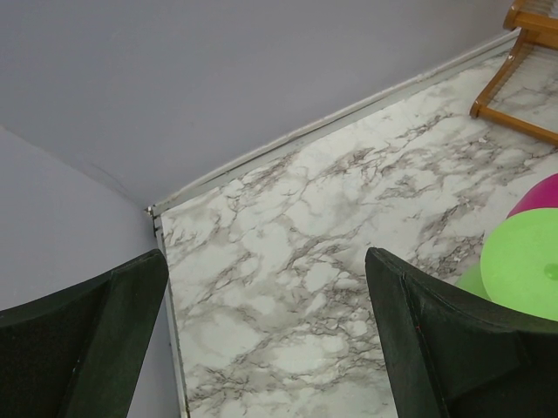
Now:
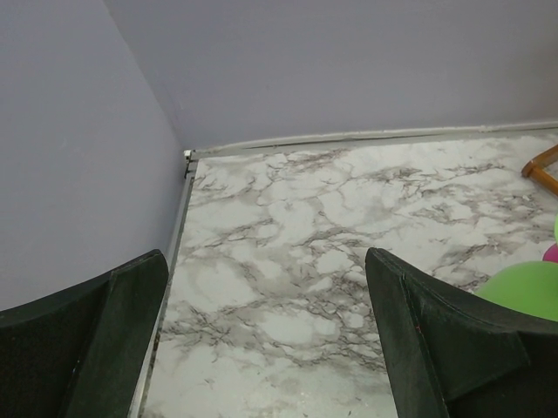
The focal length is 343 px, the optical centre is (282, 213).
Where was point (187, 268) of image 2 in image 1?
[189, 330]
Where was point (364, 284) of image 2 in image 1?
[355, 288]
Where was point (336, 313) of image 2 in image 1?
[339, 326]
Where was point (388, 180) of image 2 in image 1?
[345, 170]
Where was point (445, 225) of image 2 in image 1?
[413, 199]
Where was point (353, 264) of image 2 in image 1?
[339, 271]
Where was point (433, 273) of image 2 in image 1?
[417, 253]
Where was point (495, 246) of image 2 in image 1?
[467, 204]
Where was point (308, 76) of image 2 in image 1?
[227, 101]
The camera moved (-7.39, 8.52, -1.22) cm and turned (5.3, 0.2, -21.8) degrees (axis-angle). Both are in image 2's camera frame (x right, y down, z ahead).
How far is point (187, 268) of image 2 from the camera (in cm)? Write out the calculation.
Match in image 1: (189, 330)
Lens distortion: small
Without the rotation = (189, 330) rotated by (-5.3, -0.2, 21.8) degrees = (141, 321)
Disparity in y = 321 − 268 = 53 px
Pixels from centre = 321 − 213 = 108 px
Depth = (focal length × move down − pixels from centre × move ahead) ÷ disparity = (343 × 8.52 − 108 × (-1.22)) ÷ 53 = (2922.36 − (-131.76)) ÷ 53 = 3054.12 ÷ 53 = 57.6 cm
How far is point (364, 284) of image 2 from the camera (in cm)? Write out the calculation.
Match in image 1: (355, 288)
Lens distortion: small
Without the rotation = (355, 288) rotated by (-5.3, -0.2, 21.8) degrees = (316, 344)
Disparity in y = 344 − 284 = 60 px
Pixels from centre = 344 − 213 = 131 px
Depth = (focal length × move down − pixels from centre × move ahead) ÷ disparity = (343 × 8.52 − 131 × (-1.22)) ÷ 60 = (2922.36 − (-159.82)) ÷ 60 = 3082.18 ÷ 60 = 51.4 cm
